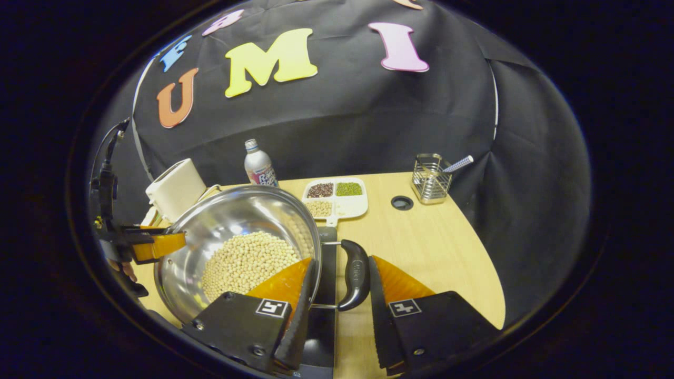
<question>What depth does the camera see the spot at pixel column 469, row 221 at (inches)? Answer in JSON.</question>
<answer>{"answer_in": 27.9}</answer>
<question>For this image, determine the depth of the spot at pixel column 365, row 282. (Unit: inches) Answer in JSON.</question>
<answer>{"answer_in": 4.2}</answer>
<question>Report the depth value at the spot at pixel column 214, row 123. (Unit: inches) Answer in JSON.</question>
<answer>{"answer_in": 19.3}</answer>
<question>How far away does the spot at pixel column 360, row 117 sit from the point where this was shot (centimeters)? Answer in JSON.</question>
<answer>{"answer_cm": 52.3}</answer>
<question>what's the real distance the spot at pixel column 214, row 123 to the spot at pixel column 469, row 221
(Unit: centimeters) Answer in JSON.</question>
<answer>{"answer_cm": 133.8}</answer>
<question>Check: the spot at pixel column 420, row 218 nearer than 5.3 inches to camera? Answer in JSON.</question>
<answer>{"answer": false}</answer>
